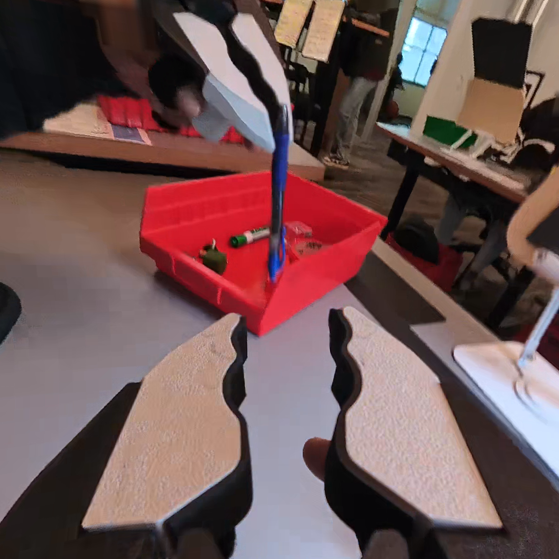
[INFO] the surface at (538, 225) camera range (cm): 44.2
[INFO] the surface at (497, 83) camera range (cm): 187.7
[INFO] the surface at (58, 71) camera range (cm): 31.9
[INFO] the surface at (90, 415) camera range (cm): 30.1
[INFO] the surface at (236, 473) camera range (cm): 6.6
